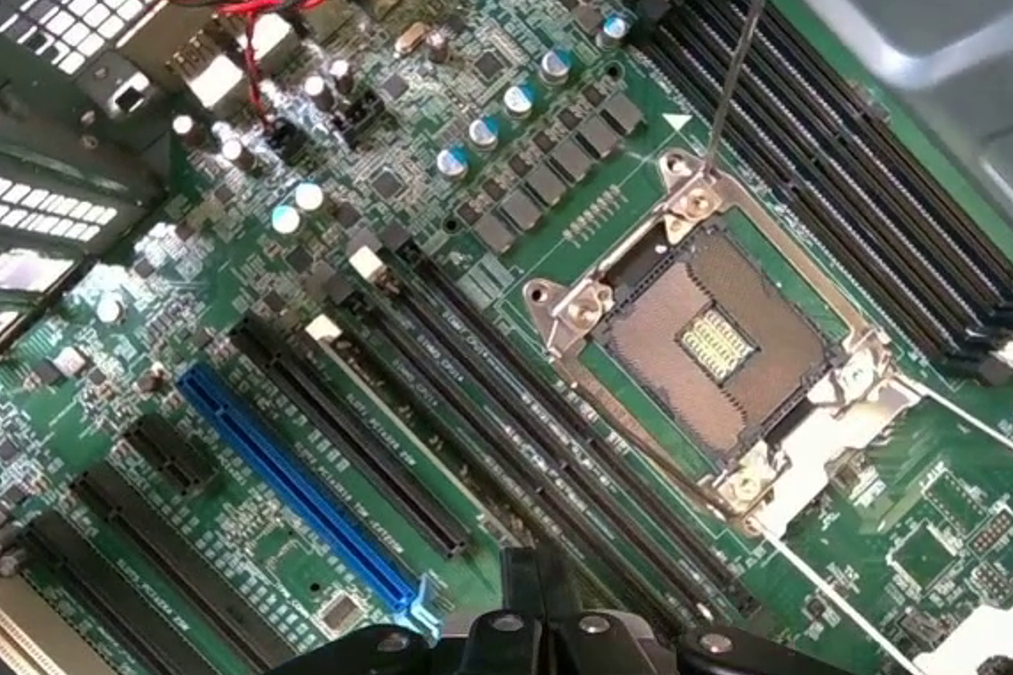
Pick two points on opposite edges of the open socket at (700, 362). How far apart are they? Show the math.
True size ≈ 7.6 cm
Edge pixels: (629, 429), (812, 259)
Size in pixels = √((812 − 629)² + (429 − 259)²) = 250 px
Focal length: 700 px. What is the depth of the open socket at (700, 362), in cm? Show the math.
Distance from the camera = focal length × true size ÷ size in pixels = 700 × 7.6 ÷ 250 = 21.3 cm
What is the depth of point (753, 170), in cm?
20.9
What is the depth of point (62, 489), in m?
0.201
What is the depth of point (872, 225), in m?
0.207
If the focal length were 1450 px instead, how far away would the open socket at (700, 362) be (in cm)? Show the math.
Distance from the camera = focal length × true size ÷ size in pixels = 1450 × 7.6 ÷ 250 = 44.1 cm
